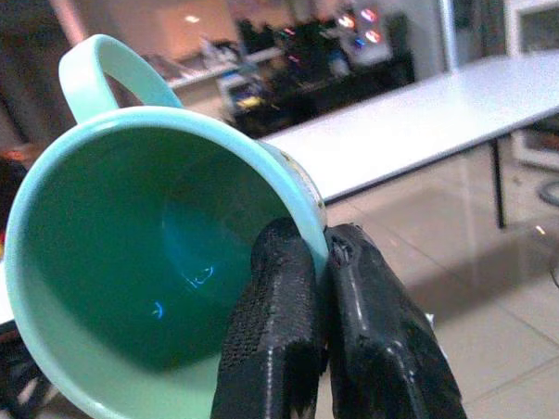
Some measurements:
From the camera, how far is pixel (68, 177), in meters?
Looks like 0.089 m.
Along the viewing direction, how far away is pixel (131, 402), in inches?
It's 3.6 in away.
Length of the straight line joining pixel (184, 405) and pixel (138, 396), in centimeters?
About 1.2 cm, straight-line.
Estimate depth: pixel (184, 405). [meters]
About 0.098 m from the camera.
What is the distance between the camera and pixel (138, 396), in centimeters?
Close to 9.5 cm.
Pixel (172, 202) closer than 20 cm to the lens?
yes
